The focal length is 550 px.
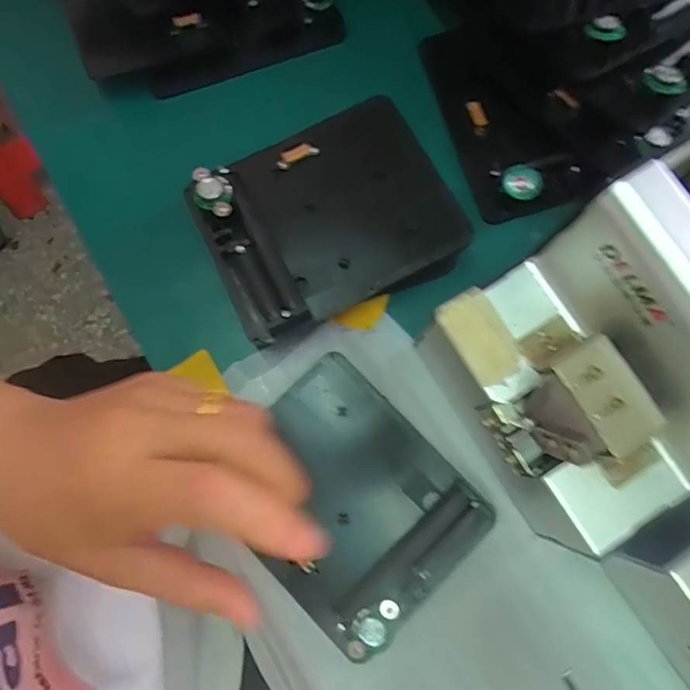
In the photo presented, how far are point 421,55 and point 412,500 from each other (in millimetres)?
280

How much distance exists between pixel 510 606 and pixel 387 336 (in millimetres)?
162

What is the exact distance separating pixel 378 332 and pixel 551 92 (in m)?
0.176

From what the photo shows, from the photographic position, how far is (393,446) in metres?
0.312

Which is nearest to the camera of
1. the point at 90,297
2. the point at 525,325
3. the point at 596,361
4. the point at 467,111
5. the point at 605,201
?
the point at 605,201

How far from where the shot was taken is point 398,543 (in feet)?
0.980

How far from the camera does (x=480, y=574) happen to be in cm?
29.9

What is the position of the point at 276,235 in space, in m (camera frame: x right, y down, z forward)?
(-0.038, -0.061, 0.304)

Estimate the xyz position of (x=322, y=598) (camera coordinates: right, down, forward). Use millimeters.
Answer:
(-12, 136, 294)

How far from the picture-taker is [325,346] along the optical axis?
318mm

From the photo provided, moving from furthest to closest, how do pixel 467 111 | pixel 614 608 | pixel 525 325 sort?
pixel 467 111
pixel 614 608
pixel 525 325

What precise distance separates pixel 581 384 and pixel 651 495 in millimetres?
62

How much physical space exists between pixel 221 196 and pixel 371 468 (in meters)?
0.172

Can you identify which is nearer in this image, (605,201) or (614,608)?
(605,201)

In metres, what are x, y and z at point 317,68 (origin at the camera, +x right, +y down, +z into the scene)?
(-0.019, -0.188, 0.372)

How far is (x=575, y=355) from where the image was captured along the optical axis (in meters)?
0.219

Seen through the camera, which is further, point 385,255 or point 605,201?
point 385,255

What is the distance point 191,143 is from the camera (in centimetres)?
38.9

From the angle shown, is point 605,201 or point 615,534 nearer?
point 605,201

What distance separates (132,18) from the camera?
1.060 ft

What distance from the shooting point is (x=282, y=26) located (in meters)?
0.350

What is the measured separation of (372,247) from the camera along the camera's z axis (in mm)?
303

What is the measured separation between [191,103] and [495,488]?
30.6cm
